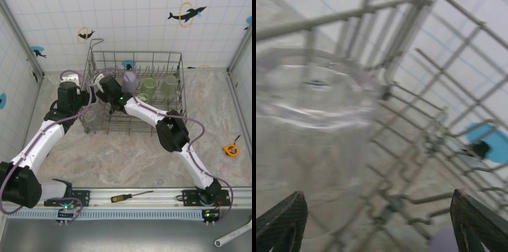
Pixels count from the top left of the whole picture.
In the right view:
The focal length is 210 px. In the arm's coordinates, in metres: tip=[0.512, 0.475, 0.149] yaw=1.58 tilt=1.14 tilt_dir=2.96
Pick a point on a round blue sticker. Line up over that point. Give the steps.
Round blue sticker: pixel (498, 144)
Spot straight below the gripper: (326, 241)
Gap right in the picture: about 0.252 m
Gap up in the picture: about 0.148 m
Picture right, in the arm's axes = (cos(yaw), sin(yaw)) = (cos(1.58), sin(1.58)) = (-0.009, 1.000)
Picture up, in the arm's axes = (-sin(yaw), cos(yaw)) = (-1.000, -0.009)
Move = gap right * picture right + gap up * picture up = 0.252 * (-0.009, 1.000) + 0.148 * (-1.000, -0.009) = (-0.150, 0.251) m
Goal = tip + move = (0.512, 0.475) + (-0.150, 0.251) = (0.362, 0.726) m
Length of the move = sqrt((-0.150)^2 + 0.251^2) = 0.292 m
Already lined up (within 0.02 m)? 0.292 >= 0.02, so no
